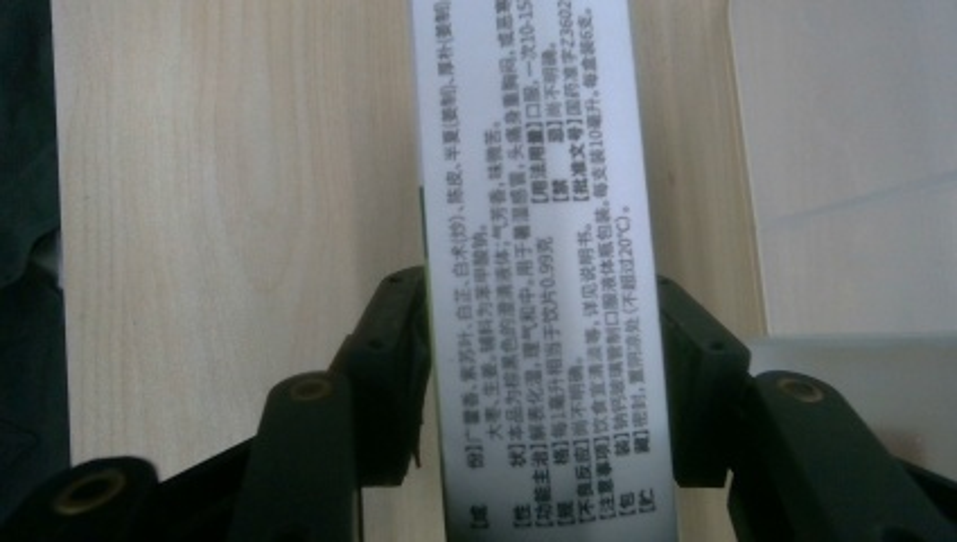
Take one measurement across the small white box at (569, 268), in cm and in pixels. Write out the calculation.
True size ≈ 2.6 cm
Edges: (430, 280), (653, 262)
Size in the image = √((653 − 430)² + (280 − 262)²) = 224 px
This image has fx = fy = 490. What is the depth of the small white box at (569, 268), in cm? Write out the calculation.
Depth = focal length × true size ÷ size in the image = 490 × 2.6 ÷ 224 = 5.7 cm
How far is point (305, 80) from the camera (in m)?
0.151
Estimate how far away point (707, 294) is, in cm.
15.3
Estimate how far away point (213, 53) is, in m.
0.151
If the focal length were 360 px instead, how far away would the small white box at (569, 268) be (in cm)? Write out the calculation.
Depth = focal length × true size ÷ size in the image = 360 × 2.6 ÷ 224 = 4.2 cm
